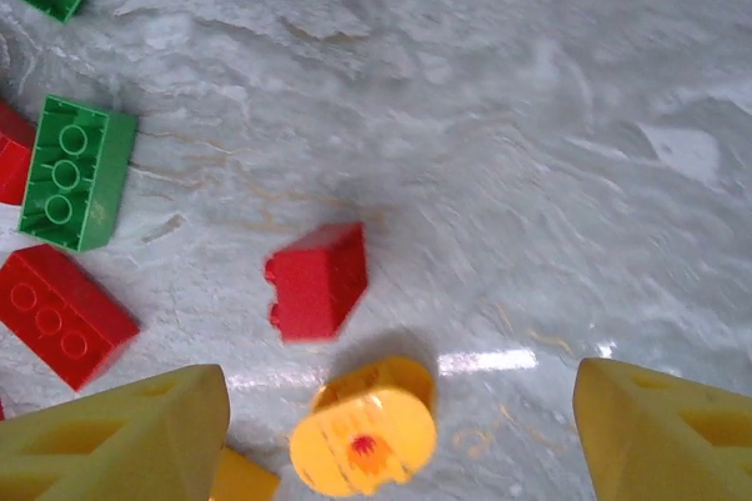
Fingertips: closer than 15 cm to the lone red brick @ (316, 280)?
A) No B) Yes
B)
Along the tool's pointing axis, how far past the tip is the long green brick @ (65, 171)?
A) 13.4 cm B) 21.1 cm
A)
What's the lateral misalignment of the long green brick @ (65, 171) relative to the jaws?
A) 14.9 cm left B) 14.9 cm right
A)
